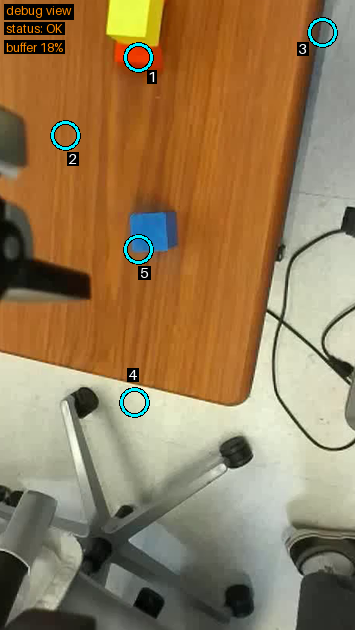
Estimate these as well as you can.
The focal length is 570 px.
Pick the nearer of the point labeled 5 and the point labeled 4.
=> The point labeled 5.
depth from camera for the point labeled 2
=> 487 mm.
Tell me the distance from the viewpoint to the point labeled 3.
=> 1082 mm.
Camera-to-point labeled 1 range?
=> 434 mm.
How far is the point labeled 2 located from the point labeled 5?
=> 123 mm.
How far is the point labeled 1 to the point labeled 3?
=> 771 mm.
